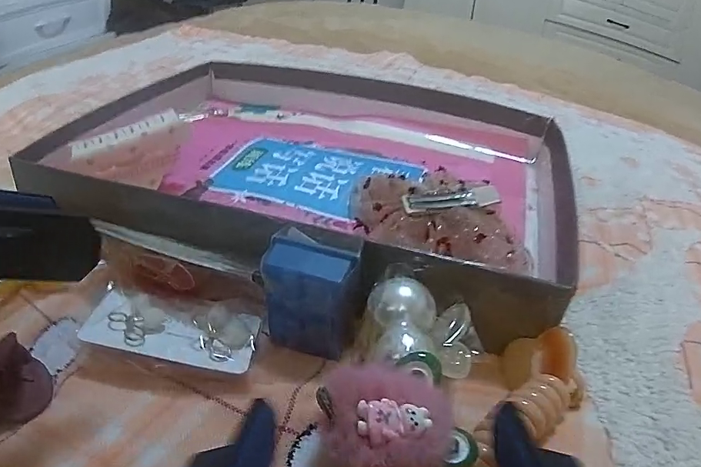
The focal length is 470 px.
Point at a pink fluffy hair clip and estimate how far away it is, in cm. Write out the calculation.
Position in the image: (390, 421)
Edges: (323, 435), (452, 435)
Span in pixels = 452 - 323 = 129 px
Real span ≈ 3.2 cm
Distance = focal length × real span / span in pixels = 470 × 3.2 / 129 = 11.7 cm
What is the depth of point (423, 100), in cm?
35.0
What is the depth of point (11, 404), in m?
0.118
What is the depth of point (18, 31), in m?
0.954
